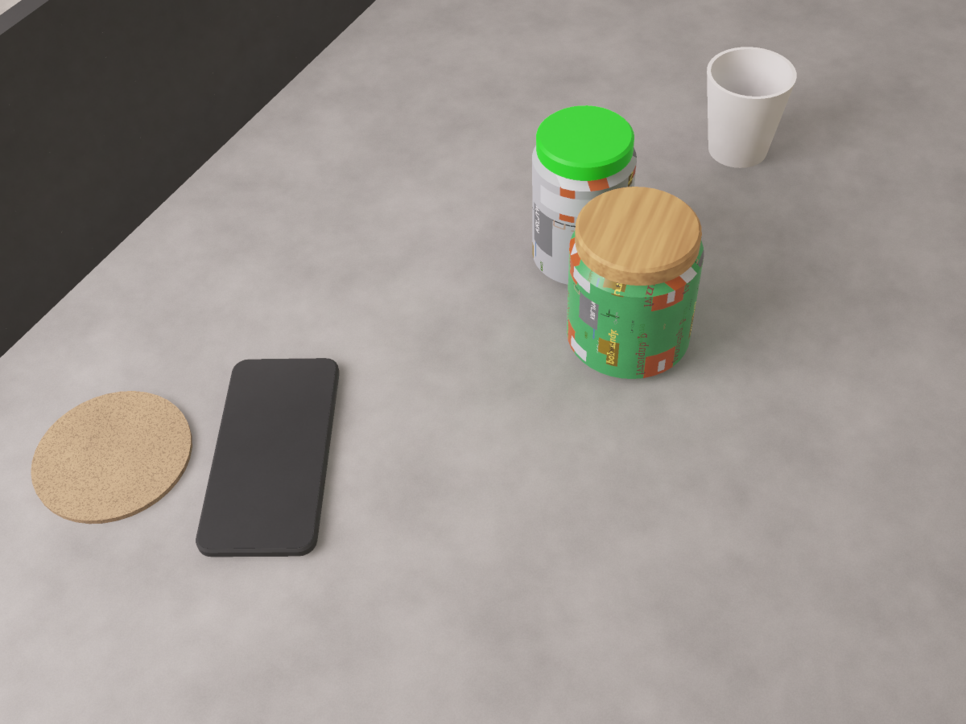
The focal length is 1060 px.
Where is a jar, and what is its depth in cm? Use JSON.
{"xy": [575, 176], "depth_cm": 70.1}
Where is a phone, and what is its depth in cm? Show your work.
Position in the image: (270, 459)
Opposite edges: (215, 450), (327, 465)
Apparent span = √((327 - 215)² + (465 - 450)²) = 113 px
True span ≈ 7.5 cm
Depth = focal length × true span / apparent span = 1060 × 7.5 / 113 = 70.4 cm
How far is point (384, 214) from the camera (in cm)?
84.3
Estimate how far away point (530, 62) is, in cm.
96.9
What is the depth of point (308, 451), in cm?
68.7
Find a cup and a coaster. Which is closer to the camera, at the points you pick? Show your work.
Cup: pixel (741, 116), depth ≈ 81.5 cm
Coaster: pixel (111, 457), depth ≈ 69.5 cm
Comparison: 69.5 < 81.5
Answer: coaster
